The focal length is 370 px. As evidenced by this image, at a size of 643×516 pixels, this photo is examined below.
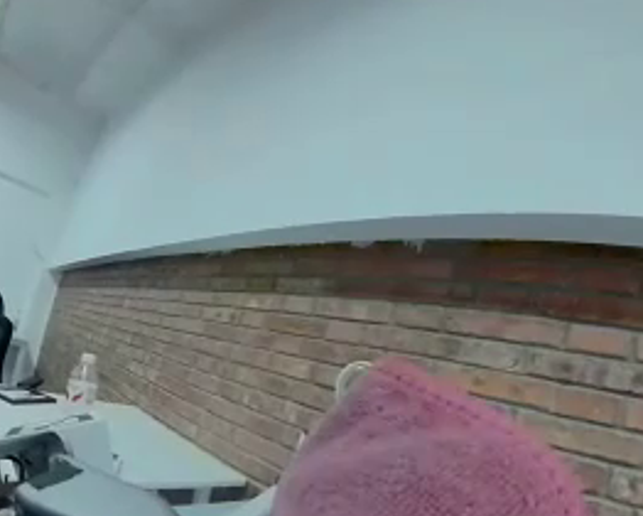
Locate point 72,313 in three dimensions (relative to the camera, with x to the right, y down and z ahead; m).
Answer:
(-1.974, 0.341, 2.608)

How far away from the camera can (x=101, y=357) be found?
1864mm

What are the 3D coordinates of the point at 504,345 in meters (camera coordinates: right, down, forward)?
(0.350, 0.152, 0.653)

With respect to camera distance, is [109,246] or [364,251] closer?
[364,251]

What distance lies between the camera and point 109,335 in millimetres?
1894

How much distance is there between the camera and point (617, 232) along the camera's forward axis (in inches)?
21.50

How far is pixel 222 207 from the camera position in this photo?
1.275m

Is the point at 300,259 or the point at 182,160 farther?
the point at 182,160

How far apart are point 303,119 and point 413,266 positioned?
617 millimetres

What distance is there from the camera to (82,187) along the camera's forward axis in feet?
11.157

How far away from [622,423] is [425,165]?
0.616 metres

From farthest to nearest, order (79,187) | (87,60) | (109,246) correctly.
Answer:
(79,187) → (87,60) → (109,246)

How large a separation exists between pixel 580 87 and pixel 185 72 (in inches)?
97.64

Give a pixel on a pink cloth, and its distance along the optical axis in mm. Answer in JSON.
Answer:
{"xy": [420, 509], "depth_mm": 62}

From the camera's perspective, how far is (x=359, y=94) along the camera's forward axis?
3.485 feet

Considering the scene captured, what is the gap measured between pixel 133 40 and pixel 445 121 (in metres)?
3.144

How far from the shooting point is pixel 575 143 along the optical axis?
0.612m

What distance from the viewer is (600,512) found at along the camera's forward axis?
0.415 meters
